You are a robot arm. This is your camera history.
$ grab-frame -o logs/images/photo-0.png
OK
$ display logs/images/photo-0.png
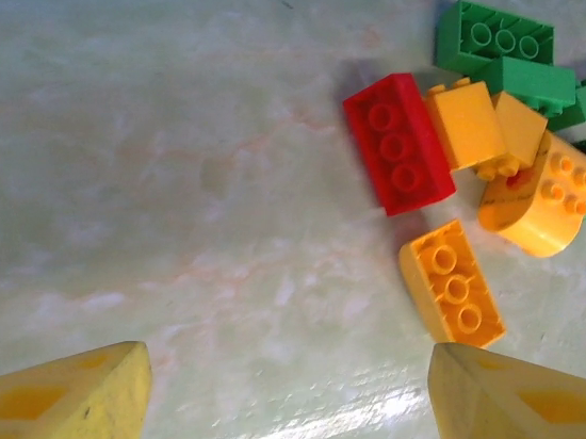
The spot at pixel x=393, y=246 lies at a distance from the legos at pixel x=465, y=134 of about 6.8 cm.
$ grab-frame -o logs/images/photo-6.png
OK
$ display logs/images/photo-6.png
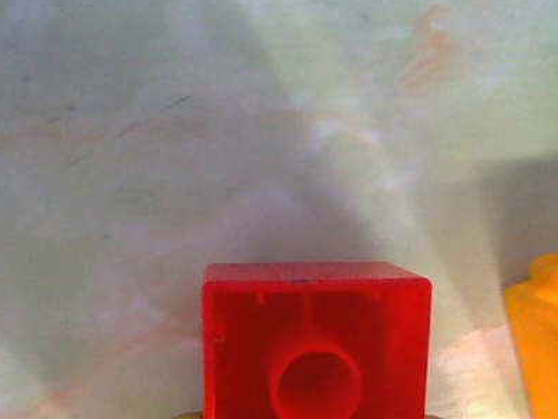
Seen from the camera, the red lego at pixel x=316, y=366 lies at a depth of 7.9 cm.
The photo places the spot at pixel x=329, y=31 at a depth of 9.5 cm.
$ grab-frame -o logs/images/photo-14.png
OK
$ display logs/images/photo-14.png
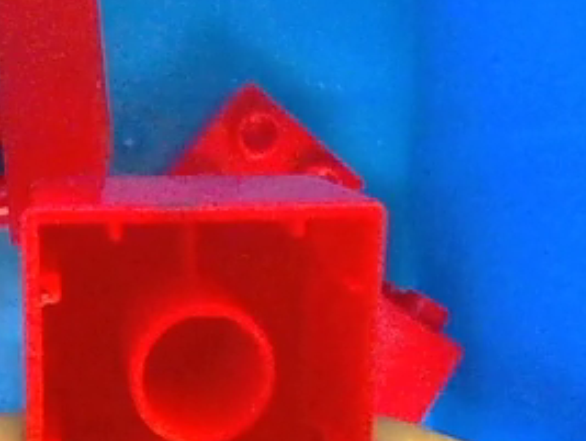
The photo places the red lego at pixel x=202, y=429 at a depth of 7.9 cm.
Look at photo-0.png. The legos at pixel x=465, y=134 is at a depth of 20.5 cm.
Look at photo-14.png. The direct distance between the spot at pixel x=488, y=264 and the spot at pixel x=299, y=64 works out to 5.9 cm.
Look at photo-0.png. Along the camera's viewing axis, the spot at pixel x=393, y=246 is 22.5 cm out.
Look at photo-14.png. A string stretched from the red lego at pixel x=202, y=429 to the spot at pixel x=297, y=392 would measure 1.0 cm.
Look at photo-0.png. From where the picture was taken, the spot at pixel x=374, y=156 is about 21.6 cm away.
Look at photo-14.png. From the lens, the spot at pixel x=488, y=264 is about 16.8 cm away.
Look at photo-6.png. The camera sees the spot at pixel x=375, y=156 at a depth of 9.7 cm.
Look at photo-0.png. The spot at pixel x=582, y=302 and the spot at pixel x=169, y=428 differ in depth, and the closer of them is the spot at pixel x=169, y=428.
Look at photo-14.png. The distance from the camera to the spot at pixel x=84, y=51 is 12.6 cm.
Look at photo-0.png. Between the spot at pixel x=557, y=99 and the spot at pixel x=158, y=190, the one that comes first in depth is the spot at pixel x=158, y=190.
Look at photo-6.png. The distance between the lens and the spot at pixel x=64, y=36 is 9.0 cm.
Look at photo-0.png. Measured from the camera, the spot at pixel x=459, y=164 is 20.3 cm away.
